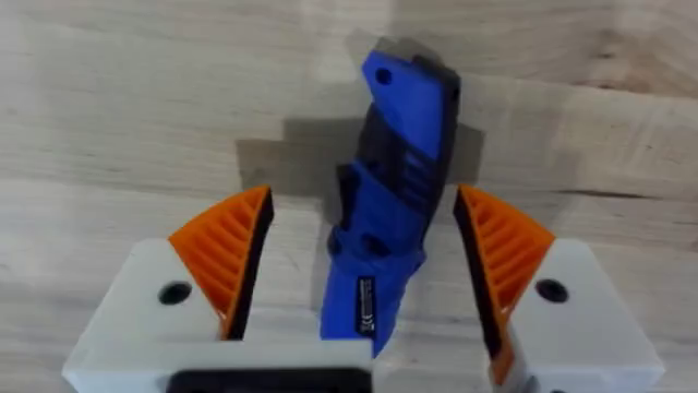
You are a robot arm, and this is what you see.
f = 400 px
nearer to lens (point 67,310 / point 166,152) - point 166,152
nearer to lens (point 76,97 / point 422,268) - point 76,97
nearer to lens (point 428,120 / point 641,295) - point 428,120
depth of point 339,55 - 19.6 cm
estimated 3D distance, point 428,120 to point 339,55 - 5.7 cm
